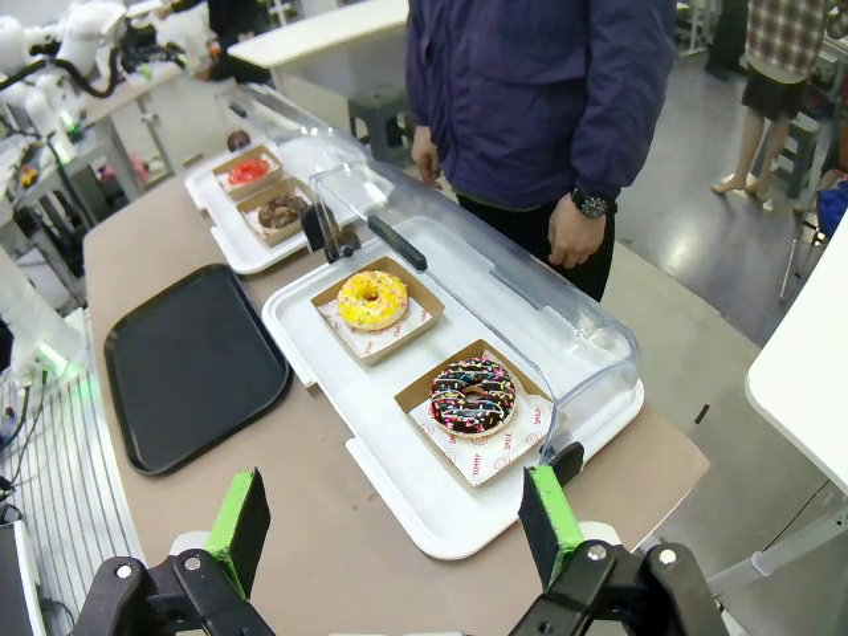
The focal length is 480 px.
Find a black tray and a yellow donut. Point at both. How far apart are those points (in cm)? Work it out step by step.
Black tray: pixel (195, 365), depth ≈ 64.3 cm
Yellow donut: pixel (372, 298), depth ≈ 64.2 cm
Difference across the image ≈ 28.0 cm
Depth difference = 64.3 − 64.2 = 0.1 cm
Straight-line distance = √(difference across the image² + depth difference²) = √(28.0² + 0.1²) = 28.0 cm
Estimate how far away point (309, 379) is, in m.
0.569
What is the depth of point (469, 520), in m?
0.451
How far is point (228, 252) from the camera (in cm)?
77.0
